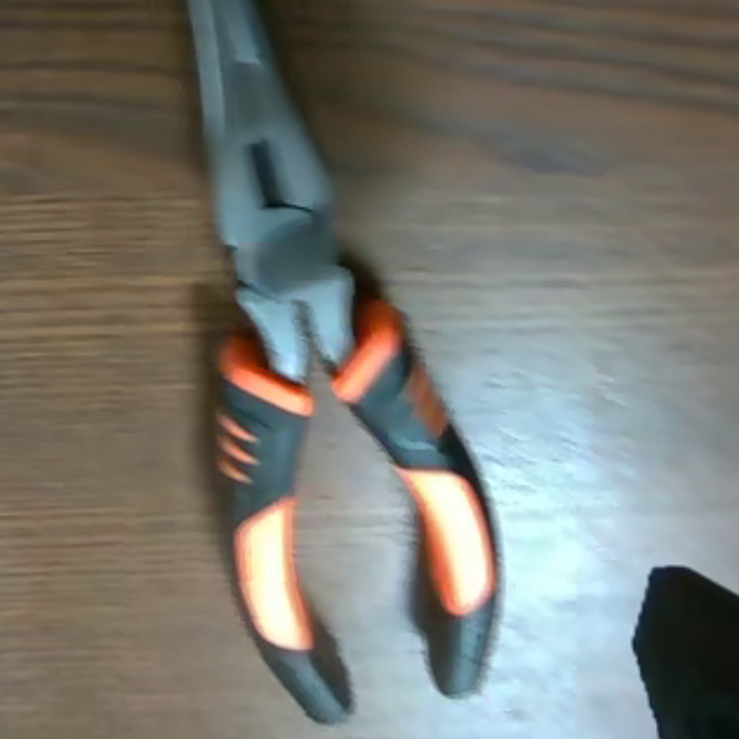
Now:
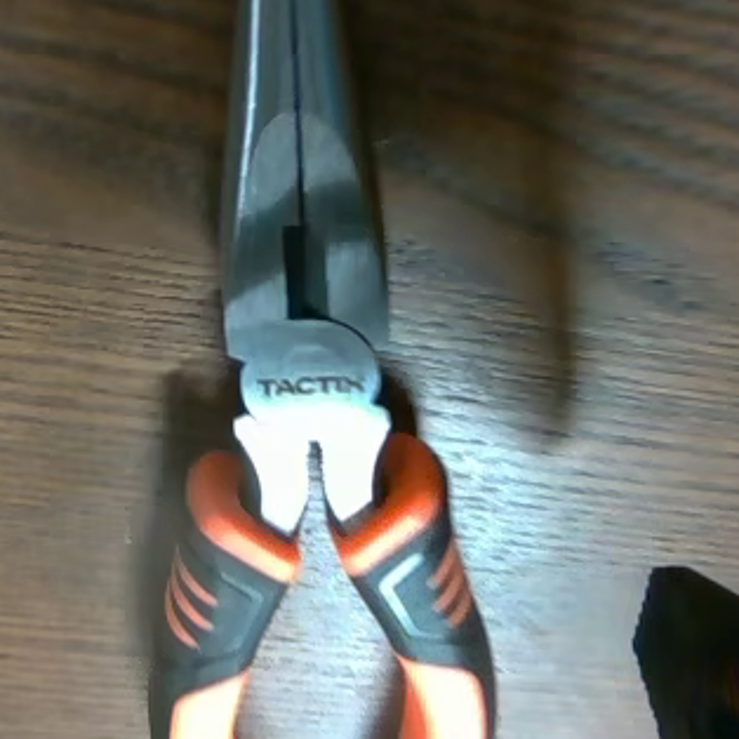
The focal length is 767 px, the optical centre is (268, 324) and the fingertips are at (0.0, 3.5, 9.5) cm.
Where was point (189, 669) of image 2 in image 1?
[246, 500]
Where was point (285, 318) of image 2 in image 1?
[260, 209]
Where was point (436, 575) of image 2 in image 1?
[411, 392]
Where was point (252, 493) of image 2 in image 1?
[264, 350]
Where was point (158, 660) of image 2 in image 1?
[222, 505]
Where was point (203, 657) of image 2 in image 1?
[256, 488]
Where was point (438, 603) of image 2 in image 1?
[419, 416]
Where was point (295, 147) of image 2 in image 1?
[243, 85]
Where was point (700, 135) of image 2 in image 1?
[531, 39]
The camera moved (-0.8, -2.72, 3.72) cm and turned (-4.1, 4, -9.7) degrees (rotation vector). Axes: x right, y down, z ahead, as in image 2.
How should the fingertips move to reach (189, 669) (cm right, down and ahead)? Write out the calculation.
In image 1: (246, 500)
Lens distortion: small
With the camera's turn undone = (246, 500) rotated by (4.1, -4, 9.7) degrees = (169, 433)
Shift in y = 433 - 669 = -236 px
Pixels from centre = 433 - 324 = 109 px
Depth = (focal length · move down - pixels from centre · move ahead) / shift = (767 · (-2.72) - 109 · 3.72) / (-236) = (-2086.24 - 405.48) / (-236) = -2491.72 / (-236) = 10.6 cm
Right of the camera = (x - centre x) · depth / focal length = (189 - 268) · 10.6 / 767 = -1.1 cm
Down from the camera = (y - centre y) · depth / focal length = (669 - 324) · 10.6 / 767 = 4.8 cm
Offset = (right, down, depth) - fingertips = (-1.1, 4.8, 10.6) - (0.0, 3.5, 9.5) = (-1.1, 1.3, 1.1) cm
Between the fingers? maybe
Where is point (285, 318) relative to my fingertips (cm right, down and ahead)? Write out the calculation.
In image 1: (260, 209)
Lens distortion: small
With the camera's turn undone = (260, 209) rotated by (4.1, -4, 9.7) degrees = (231, 148)
Shift in y = 148 - 318 = -170 px
Pixels from centre = 148 - 324 = -176 px
Depth = (focal length · move down - pixels from centre · move ahead) / shift = (767 · (-2.72) - (-176) · 3.72) / (-170) = (-2086.24 - (-654.72)) / (-170) = -1431.52 / (-170) = 8.4 cm
Right of the camera = (x - centre x) · depth / focal length = (285 - 268) · 8.4 / 767 = 0.2 cm
Down from the camera = (y - centre y) · depth / focal length = (318 - 324) · 8.4 / 767 = -0.1 cm
Offset = (right, down, depth) - fingertips = (0.2, -0.1, 8.4) - (0.0, 3.5, 9.5) = (0.2, -3.6, -1.1) cm
Between the fingers? no
